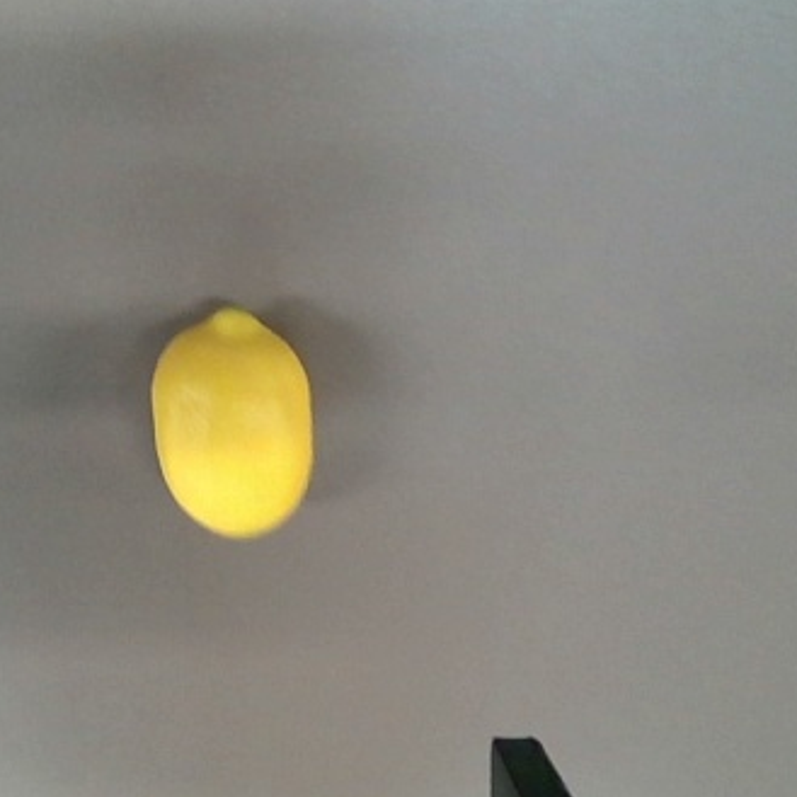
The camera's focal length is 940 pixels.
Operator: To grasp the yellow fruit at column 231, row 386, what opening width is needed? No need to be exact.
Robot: 6 cm
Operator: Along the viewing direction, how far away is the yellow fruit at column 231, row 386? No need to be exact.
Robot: 34 cm
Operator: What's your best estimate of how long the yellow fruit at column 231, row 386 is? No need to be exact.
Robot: 9 cm
